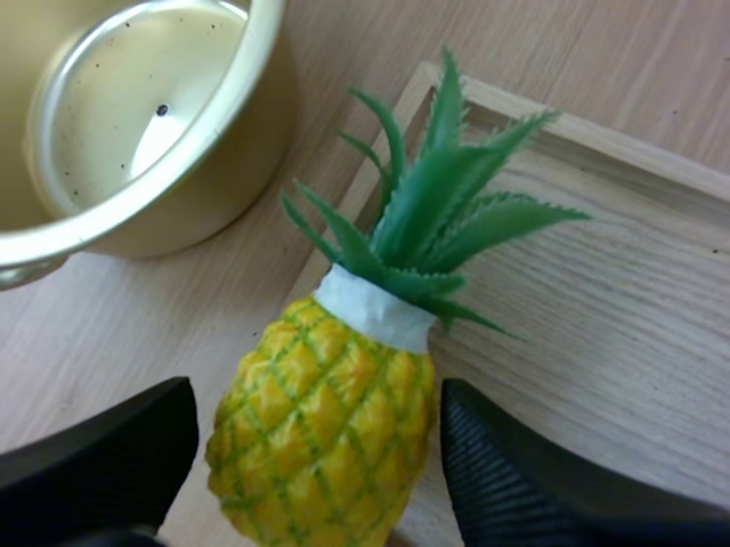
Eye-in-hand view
Operator: What's the range from the camera to the yellow pineapple located at (332,423)? I need it in cm.
Robot: 10.0
Operator: Estimate depth: the surface at (185,283). I need it in cm.
Robot: 18.6
Operator: Let me know the depth of the surface at (640,92). I need it in cm.
Robot: 16.5
Operator: Calculate the distance from the yellow pineapple located at (332,423) to the surface at (493,468). I need it in cm.
Robot: 3.7
Operator: Tell me how far into the scene the surface at (390,55) sits, measured from the camera. I need it in cm.
Robot: 18.8
Operator: Which one's further back, the surface at (437,252) or the surface at (493,468)?
Robot: surface at (437,252)
Operator: Could you estimate how far the surface at (476,527) is from the camera? I need it in cm.
Robot: 8.7
Operator: Give the 3D distance separating the surface at (437,252) and the surface at (252,415). I need it in cm.
Robot: 6.0
